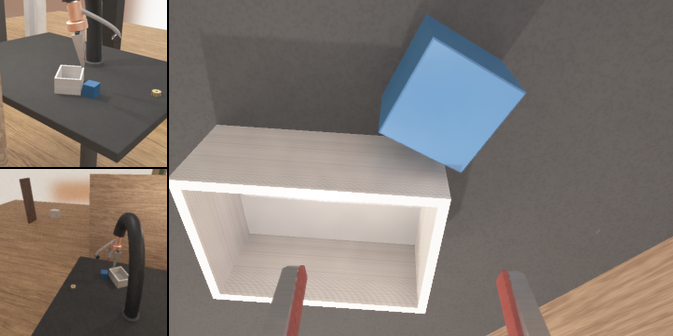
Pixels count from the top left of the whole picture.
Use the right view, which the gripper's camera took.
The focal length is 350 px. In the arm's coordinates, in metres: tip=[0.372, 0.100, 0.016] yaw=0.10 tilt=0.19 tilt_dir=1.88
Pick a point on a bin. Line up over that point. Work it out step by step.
Bin: pixel (312, 231)
Going straight down, the gripper lands at: (401, 129)
Error right in the image ≈ -0.059 m
Error up in the image ≈ -0.083 m
Image right, in the arm's axes = (cos(yaw), sin(yaw)) = (cos(0.10), sin(0.10)) = (0.995, 0.100)
Image up, in the arm's axes = (-sin(yaw), cos(yaw)) = (-0.100, 0.995)
Move = error right × image right + error up × image up = -0.059 × (0.995, 0.100) + (-0.083) × (-0.100, 0.995) = (-0.050, -0.088) m
Target = tip + move = (0.372, 0.100) + (-0.050, -0.088) = (0.322, 0.012) m
Length of the move = √((-0.050)² + (-0.088)²) = 0.101 m
Lined up already (within 0.02 m)? 0.101 ≥ 0.02, so no
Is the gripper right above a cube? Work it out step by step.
Cube: pixel (447, 96)
Going straight down, the gripper lands at: (401, 129)
Error right in the image ≈ 0.016 m
Error up in the image ≈ 0.038 m
Image right, in the arm's axes = (cos(yaw), sin(yaw)) = (cos(0.10), sin(0.10)) = (0.995, 0.100)
Image up, in the arm's axes = (-sin(yaw), cos(yaw)) = (-0.100, 0.995)
Move = error right × image right + error up × image up = 0.016 × (0.995, 0.100) + 0.038 × (-0.100, 0.995) = (0.012, 0.039) m
Target = tip + move = (0.372, 0.100) + (0.012, 0.039) = (0.384, 0.139) m
Length of the move = √(0.012² + 0.039²) = 0.041 m
Lined up (within 0.02 m)? 0.041 ≥ 0.02, so no
